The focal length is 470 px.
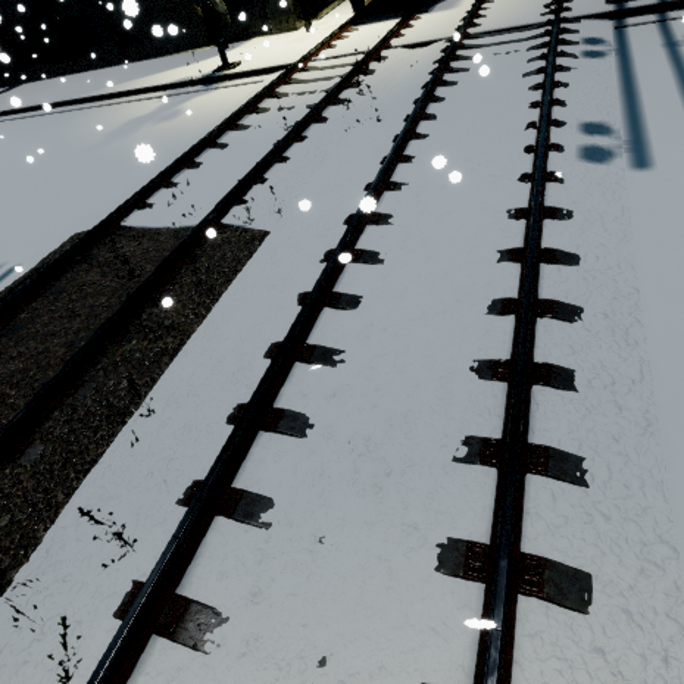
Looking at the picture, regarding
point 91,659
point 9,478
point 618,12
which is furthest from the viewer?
point 618,12

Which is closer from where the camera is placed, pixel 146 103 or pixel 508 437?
pixel 508 437

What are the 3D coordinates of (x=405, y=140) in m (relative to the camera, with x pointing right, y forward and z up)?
(1.02, 7.53, 3.23)

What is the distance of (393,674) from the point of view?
8.46 feet

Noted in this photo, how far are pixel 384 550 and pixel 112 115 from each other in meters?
16.0

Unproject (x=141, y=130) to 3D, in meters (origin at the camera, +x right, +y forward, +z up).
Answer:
(-5.35, 12.54, 5.66)

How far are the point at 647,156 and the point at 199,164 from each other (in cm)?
755

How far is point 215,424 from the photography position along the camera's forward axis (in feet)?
13.6

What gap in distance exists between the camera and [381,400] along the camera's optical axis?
3.97m

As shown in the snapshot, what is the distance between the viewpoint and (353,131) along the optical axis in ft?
29.0

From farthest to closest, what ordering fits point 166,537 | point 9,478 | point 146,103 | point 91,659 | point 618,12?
point 146,103
point 618,12
point 9,478
point 166,537
point 91,659

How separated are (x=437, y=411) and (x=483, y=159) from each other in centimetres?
447

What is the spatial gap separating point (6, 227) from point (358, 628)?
10.4m

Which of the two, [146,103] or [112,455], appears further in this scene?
[146,103]

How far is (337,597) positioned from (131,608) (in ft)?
4.19

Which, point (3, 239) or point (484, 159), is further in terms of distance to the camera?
point (3, 239)

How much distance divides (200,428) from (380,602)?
214 cm

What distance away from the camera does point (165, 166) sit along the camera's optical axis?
9712 mm

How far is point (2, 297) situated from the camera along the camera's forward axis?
23.5ft

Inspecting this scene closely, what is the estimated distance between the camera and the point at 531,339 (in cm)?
401

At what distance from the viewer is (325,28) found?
15553 mm

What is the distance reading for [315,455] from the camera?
3.73 meters

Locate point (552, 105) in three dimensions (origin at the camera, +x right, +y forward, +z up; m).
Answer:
(3.30, 7.35, 3.71)
